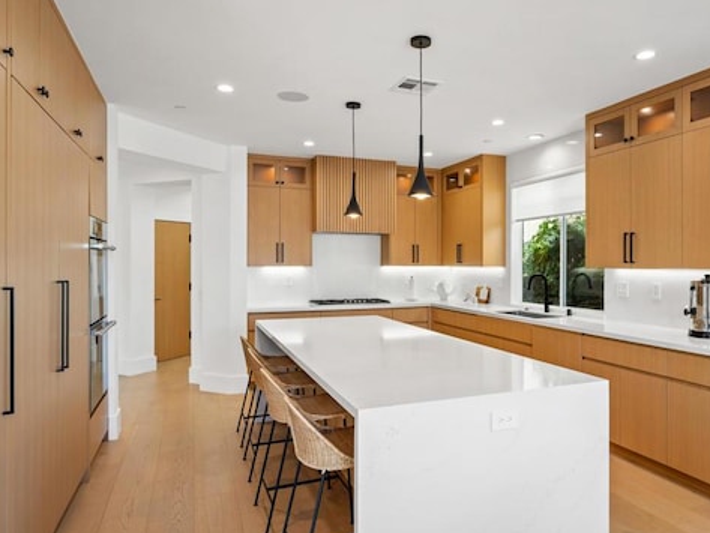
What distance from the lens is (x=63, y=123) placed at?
2.87 meters

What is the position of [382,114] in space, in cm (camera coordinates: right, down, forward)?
(24, -128, 428)

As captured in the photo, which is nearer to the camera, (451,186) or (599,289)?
(599,289)

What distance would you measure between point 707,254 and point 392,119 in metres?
2.65

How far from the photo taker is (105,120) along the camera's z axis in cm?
413

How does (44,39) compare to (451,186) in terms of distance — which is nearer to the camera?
(44,39)

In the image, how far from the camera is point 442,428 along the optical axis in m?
1.86

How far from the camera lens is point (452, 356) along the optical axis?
2692mm

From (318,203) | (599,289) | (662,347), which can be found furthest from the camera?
(318,203)

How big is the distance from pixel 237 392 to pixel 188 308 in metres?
2.50

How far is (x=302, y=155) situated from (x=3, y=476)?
4620 millimetres

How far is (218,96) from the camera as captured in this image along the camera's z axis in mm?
3958

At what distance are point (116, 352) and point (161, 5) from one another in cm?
285

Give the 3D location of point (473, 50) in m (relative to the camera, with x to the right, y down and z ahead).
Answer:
(0.70, -1.27, 2.91)

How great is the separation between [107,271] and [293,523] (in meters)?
2.43

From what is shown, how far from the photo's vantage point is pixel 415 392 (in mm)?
1977

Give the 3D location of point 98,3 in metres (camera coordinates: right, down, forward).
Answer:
(-1.24, -1.28, 2.59)

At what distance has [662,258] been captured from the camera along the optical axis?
3.45 m

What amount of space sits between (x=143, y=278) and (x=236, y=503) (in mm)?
4643

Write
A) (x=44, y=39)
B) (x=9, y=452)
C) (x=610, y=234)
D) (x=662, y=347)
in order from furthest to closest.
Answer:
(x=610, y=234) → (x=662, y=347) → (x=44, y=39) → (x=9, y=452)

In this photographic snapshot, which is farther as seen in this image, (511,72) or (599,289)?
(599,289)

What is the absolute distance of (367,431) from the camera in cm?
176

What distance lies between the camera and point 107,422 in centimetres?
423
